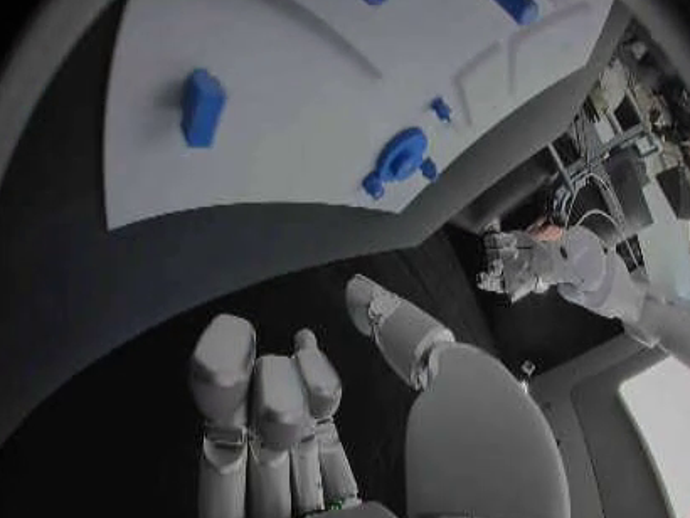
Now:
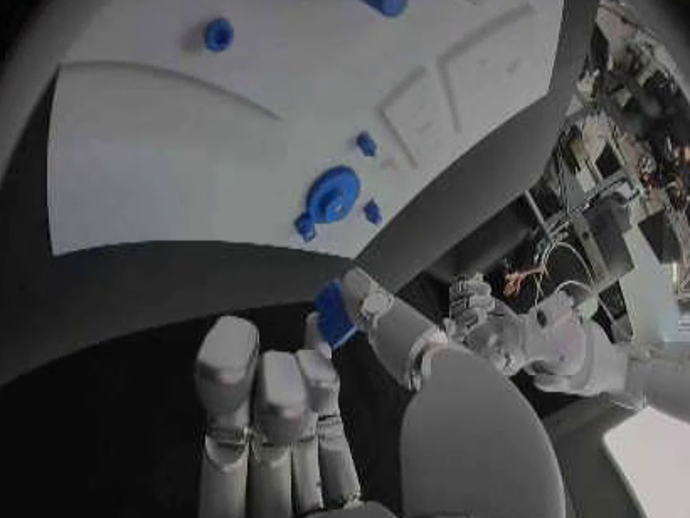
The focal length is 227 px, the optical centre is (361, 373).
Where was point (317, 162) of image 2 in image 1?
[394, 123]
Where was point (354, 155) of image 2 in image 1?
[426, 117]
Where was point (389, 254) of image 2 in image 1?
[426, 207]
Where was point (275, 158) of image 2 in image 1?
[361, 118]
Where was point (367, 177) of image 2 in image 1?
[433, 137]
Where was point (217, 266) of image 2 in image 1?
[281, 228]
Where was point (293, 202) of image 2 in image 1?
[366, 162]
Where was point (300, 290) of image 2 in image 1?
[345, 246]
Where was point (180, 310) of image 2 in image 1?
[237, 278]
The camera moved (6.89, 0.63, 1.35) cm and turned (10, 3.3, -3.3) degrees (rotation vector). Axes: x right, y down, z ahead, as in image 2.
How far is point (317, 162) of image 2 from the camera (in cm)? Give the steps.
In image 1: (394, 123)
Lens distortion: too large to triangulate
Depth by eye ≈ 16.8 cm
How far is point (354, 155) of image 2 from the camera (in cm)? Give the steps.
In image 1: (426, 117)
Lens distortion: too large to triangulate
Depth by eye ≈ 18.1 cm
